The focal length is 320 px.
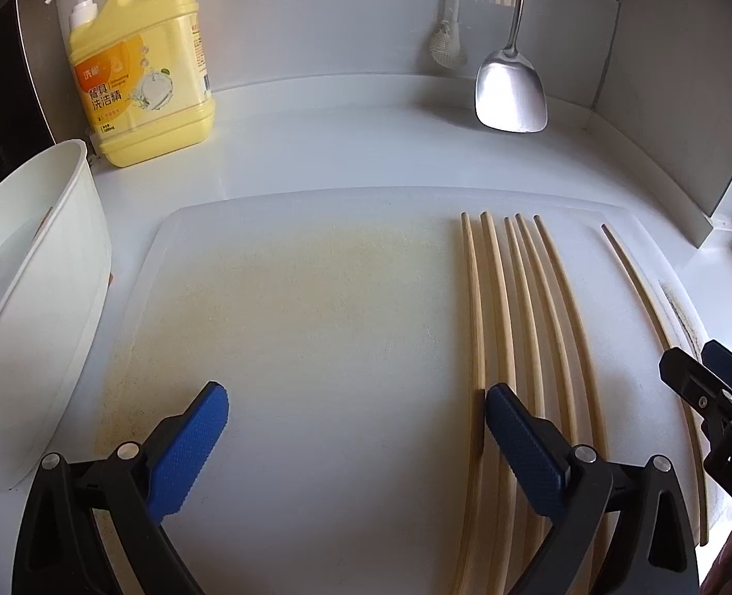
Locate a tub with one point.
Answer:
(45, 322)

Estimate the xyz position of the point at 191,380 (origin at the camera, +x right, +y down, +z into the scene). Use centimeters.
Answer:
(-7.3, 3.5, 11.6)

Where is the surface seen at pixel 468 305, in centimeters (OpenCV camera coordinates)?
(4.7, 0.4, 14.2)

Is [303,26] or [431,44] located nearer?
[303,26]

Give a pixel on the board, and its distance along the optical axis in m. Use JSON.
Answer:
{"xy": [304, 337], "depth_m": 0.131}

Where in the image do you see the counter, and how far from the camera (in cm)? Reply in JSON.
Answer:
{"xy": [330, 147], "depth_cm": 25.0}

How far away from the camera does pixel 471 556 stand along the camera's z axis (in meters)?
0.079

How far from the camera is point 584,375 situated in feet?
0.390

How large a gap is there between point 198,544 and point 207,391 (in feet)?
0.200

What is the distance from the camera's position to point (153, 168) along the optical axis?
0.245m

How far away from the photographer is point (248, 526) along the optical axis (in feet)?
0.277

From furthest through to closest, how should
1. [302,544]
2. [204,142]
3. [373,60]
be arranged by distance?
[373,60] → [204,142] → [302,544]

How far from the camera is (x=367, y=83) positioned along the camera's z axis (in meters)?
0.305

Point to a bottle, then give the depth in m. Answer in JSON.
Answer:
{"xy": [141, 64], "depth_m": 0.171}

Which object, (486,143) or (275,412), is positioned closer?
(275,412)

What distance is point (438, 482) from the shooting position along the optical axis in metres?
0.097

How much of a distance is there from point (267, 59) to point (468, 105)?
9.78 inches

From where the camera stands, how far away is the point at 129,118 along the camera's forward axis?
20.7cm

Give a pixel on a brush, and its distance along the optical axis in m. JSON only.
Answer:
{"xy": [446, 49], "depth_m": 0.271}

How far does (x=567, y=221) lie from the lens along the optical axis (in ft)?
0.618

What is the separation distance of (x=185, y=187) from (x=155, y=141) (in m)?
0.097

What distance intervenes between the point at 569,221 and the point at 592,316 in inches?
3.26

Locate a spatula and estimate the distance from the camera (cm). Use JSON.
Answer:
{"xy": [511, 90], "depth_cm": 25.7}
